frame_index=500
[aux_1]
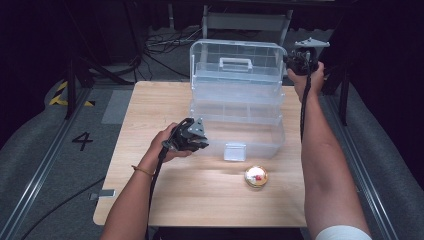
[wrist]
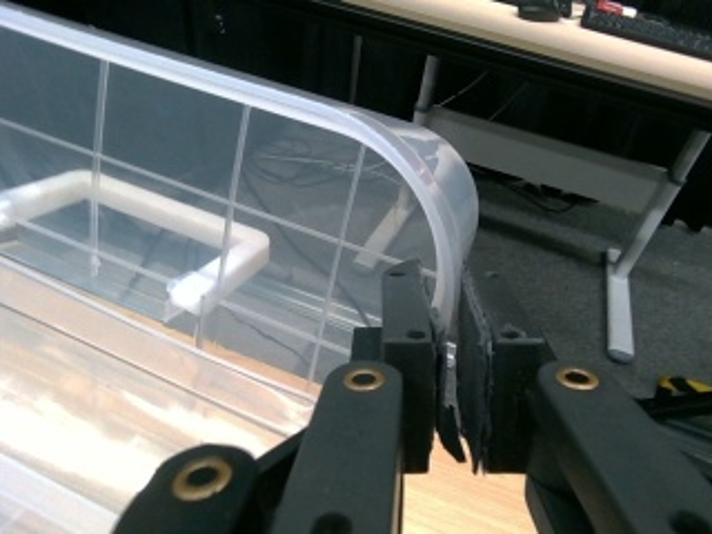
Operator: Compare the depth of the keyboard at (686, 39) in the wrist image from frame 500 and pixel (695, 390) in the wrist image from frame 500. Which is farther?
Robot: pixel (695, 390) in the wrist image from frame 500
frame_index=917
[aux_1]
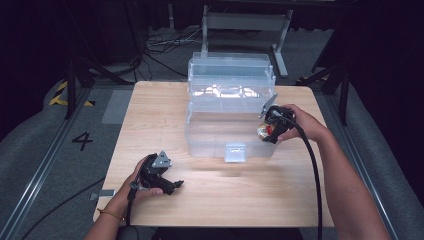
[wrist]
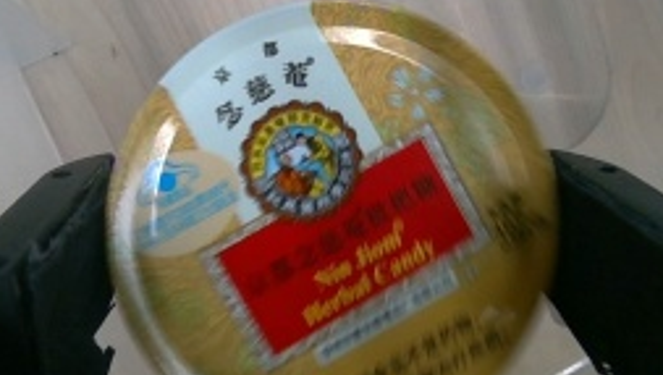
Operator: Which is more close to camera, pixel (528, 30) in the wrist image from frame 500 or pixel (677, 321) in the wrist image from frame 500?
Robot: pixel (528, 30) in the wrist image from frame 500
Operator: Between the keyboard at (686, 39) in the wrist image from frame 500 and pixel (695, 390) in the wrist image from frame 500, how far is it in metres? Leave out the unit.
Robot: 0.89
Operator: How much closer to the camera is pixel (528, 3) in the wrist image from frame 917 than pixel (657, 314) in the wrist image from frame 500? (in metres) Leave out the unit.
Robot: 1.26
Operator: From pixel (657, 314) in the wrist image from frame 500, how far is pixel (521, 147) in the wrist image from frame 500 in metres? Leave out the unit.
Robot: 0.68
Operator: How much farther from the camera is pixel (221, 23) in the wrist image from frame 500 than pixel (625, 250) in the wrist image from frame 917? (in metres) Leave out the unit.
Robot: 1.44
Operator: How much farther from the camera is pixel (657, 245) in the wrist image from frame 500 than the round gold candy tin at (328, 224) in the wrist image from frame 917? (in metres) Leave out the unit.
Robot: 1.64
